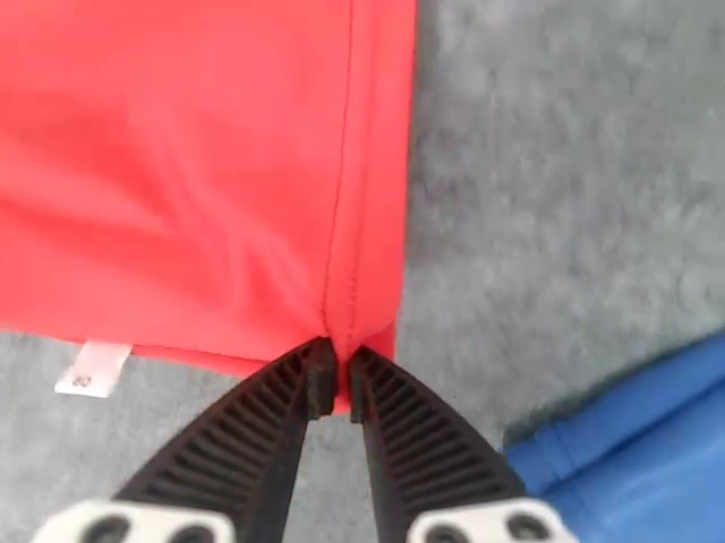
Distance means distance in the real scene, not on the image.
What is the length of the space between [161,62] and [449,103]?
0.09 meters

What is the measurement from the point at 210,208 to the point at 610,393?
155 mm

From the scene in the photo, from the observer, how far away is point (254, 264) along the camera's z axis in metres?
0.16

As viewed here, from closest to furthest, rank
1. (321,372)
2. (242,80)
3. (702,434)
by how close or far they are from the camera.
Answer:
(321,372) < (242,80) < (702,434)

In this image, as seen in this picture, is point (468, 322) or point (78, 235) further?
point (468, 322)

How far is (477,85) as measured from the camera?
15.5 centimetres

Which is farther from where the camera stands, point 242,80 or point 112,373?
point 112,373

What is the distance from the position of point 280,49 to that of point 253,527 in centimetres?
12.1

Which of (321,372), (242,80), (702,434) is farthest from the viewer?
(702,434)

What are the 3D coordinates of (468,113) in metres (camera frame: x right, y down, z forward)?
(0.029, -0.049, 0.158)

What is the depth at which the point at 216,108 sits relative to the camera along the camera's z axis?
0.15 meters

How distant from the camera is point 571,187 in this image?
0.17 metres

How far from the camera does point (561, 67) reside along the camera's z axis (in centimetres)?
15.3

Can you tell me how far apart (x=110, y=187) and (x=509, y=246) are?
128mm

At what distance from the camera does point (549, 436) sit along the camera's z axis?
0.19 metres

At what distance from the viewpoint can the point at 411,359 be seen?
192 millimetres

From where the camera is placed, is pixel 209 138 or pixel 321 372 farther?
pixel 209 138

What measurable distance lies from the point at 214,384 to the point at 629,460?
152 millimetres

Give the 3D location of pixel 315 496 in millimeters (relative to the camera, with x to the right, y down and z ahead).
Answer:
(-25, 95, 218)

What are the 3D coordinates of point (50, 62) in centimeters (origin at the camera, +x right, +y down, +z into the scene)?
(-9.3, -6.0, 14.7)

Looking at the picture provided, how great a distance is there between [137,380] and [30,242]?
0.208 feet

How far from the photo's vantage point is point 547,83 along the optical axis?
0.507ft

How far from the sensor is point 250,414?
9.9 cm
